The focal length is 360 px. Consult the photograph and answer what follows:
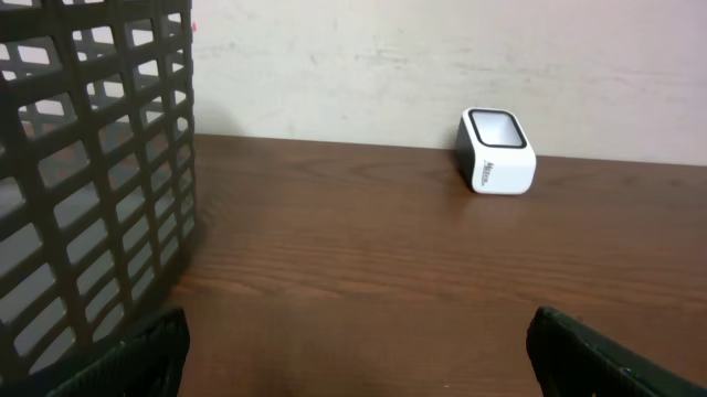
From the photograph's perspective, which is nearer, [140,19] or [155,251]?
[140,19]

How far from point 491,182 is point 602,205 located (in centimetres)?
16.6

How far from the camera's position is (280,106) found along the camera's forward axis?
0.589 meters

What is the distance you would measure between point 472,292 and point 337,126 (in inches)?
14.56

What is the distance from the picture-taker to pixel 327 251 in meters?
0.374

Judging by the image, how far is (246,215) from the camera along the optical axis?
418 millimetres

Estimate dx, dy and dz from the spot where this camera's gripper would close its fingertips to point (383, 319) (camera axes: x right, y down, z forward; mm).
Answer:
(24, 69, 212)

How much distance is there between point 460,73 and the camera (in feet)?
1.852

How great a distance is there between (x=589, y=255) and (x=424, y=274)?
0.662 feet

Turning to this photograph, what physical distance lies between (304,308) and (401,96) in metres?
0.396

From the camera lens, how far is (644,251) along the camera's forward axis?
1.372 feet

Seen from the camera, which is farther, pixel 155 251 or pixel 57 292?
pixel 155 251

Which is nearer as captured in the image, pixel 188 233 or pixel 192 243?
pixel 188 233

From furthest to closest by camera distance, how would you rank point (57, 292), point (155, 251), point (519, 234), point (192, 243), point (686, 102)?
1. point (686, 102)
2. point (519, 234)
3. point (192, 243)
4. point (155, 251)
5. point (57, 292)

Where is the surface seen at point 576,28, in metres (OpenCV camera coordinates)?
(0.328, -0.257, 0.532)

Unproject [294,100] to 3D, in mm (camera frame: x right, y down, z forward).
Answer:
(-102, -160, 584)

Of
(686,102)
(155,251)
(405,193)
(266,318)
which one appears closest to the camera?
(155,251)

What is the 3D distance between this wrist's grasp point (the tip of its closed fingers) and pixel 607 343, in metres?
0.057

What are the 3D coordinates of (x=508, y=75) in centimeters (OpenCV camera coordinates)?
(24.1, -19.7, 56.7)

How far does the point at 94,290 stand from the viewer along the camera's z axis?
196mm

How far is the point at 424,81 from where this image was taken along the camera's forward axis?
0.570m

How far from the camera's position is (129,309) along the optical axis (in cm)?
23.8

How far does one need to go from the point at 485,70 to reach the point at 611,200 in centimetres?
27.0

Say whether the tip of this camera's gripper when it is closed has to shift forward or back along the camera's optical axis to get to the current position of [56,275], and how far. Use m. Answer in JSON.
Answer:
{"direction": "forward", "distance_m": 0.071}

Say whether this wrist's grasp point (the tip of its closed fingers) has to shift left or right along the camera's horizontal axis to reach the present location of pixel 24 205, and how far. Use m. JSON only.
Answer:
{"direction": "left", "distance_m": 0.133}

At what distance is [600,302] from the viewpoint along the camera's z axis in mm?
343

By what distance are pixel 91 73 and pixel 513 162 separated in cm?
45.7
